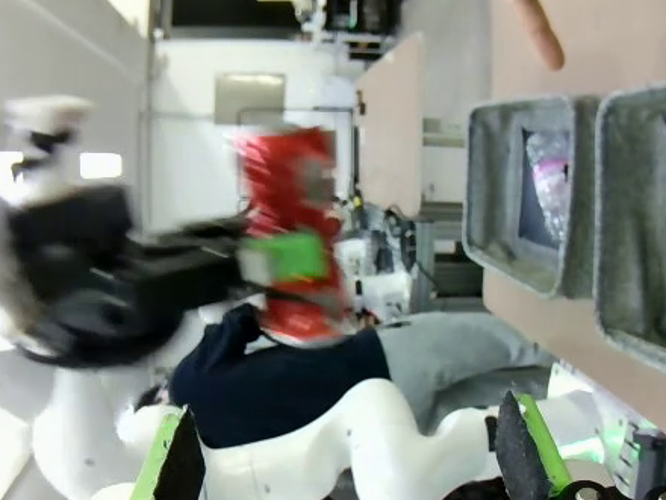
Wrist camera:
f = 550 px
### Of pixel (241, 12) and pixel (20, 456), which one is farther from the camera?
pixel (241, 12)

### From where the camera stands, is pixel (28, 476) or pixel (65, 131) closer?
pixel (65, 131)

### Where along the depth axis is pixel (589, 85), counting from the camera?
0.60 metres

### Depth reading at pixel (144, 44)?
5.63 metres

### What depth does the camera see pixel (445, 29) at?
3.63 metres

